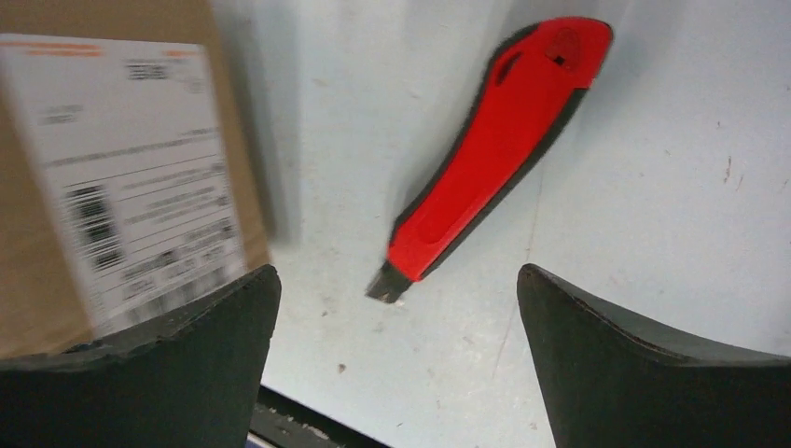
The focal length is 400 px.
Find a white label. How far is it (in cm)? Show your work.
Pixel: (114, 97)
Edge pixels: (42, 189), (217, 126)
Apparent size = √((217 − 42)² + (189 − 126)²) = 186 px
Real size ≈ 7.7 cm
Depth = focal length × real size / apparent size = 400 × 7.7 / 186 = 16.6 cm
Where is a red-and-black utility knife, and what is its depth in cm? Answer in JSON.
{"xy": [545, 63], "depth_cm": 15.0}
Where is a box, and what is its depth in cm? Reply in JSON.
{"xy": [132, 228], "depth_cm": 17.1}
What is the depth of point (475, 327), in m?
0.227
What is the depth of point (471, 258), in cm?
21.3
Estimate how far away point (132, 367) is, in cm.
6.9
